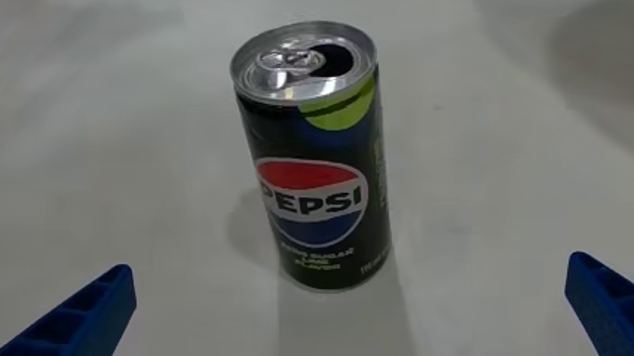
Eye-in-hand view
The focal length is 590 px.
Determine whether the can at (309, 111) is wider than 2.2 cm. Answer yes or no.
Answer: yes
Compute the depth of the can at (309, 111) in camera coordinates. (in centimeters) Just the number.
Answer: 19.0
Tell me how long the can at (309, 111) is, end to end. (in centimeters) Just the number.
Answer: 11.0
